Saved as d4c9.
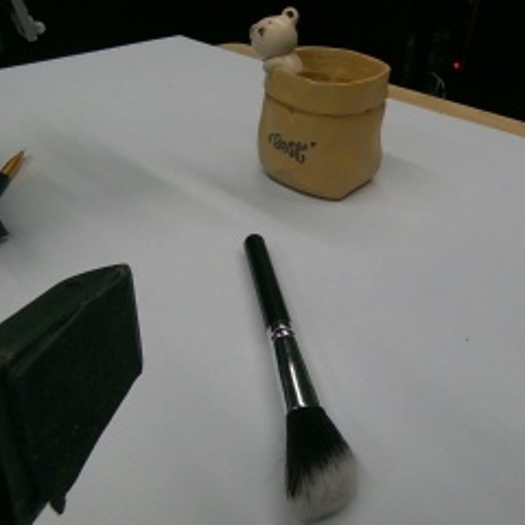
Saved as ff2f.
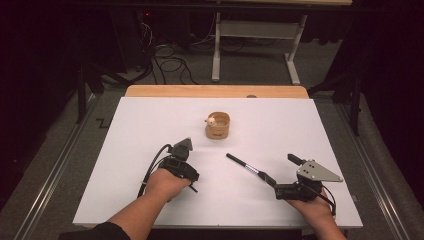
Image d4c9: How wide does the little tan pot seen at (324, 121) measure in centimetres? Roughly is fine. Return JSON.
{"value_cm": 8}
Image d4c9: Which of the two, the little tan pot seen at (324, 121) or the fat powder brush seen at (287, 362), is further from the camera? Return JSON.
{"value": "little tan pot"}
